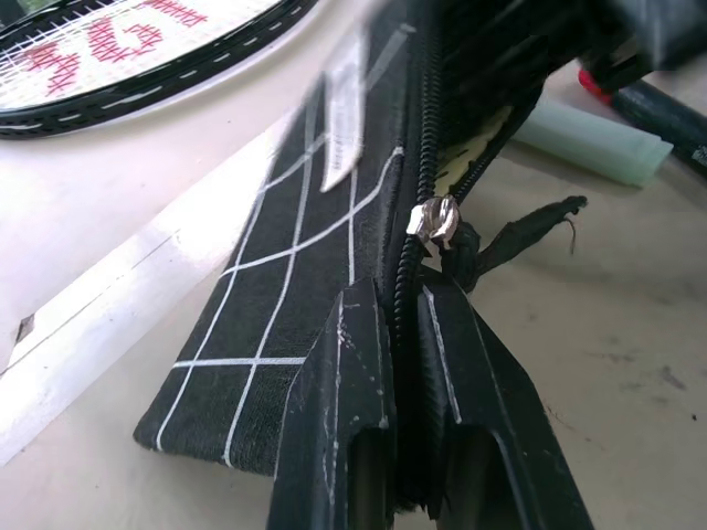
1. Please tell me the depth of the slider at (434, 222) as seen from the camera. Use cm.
It's roughly 8.4 centimetres from the lens.
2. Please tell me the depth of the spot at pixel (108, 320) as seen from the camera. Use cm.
It's roughly 19.6 centimetres from the lens.
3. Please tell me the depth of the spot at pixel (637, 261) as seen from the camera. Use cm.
It's roughly 16.6 centimetres from the lens.
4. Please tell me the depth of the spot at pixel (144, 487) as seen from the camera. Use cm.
It's roughly 14.3 centimetres from the lens.
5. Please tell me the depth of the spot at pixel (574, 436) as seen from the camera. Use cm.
It's roughly 13.1 centimetres from the lens.
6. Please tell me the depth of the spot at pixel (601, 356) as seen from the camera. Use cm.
It's roughly 14.6 centimetres from the lens.
